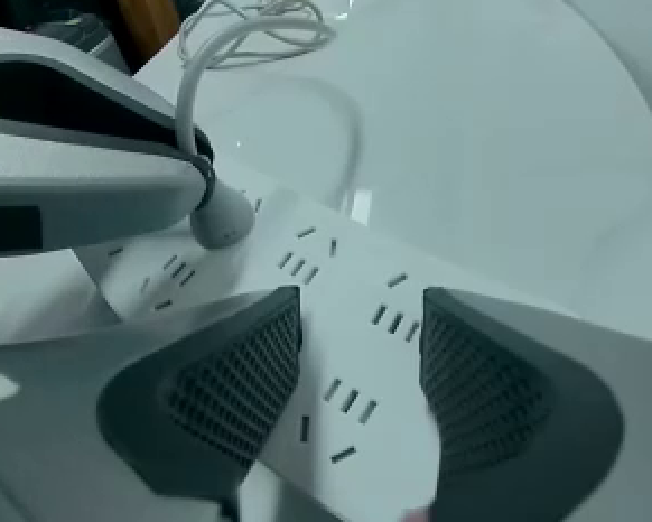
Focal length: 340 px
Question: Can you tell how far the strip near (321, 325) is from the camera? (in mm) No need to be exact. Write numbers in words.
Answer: One hundred twenty-eight millimetres.

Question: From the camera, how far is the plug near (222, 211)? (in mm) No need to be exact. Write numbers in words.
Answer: One hundred forty-four millimetres.

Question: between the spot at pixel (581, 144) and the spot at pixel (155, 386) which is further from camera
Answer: The spot at pixel (581, 144).

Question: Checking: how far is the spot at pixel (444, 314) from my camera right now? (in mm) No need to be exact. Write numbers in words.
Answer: Ninety-four millimetres.

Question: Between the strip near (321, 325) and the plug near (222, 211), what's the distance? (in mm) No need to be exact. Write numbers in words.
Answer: Sixty-two millimetres.

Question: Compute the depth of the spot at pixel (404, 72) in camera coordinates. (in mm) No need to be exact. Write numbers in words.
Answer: Two hundred forty-seven millimetres.

